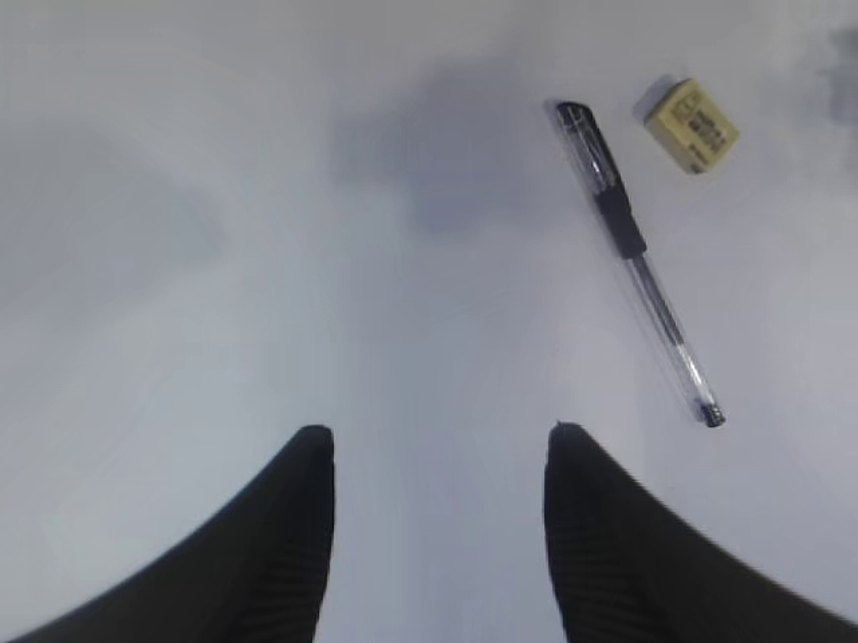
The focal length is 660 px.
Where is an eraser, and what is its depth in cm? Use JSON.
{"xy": [691, 123], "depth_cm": 26.4}
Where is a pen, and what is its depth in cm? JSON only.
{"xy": [638, 261], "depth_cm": 27.4}
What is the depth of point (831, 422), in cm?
30.2
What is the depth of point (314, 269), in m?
0.251
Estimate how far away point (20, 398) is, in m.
0.235
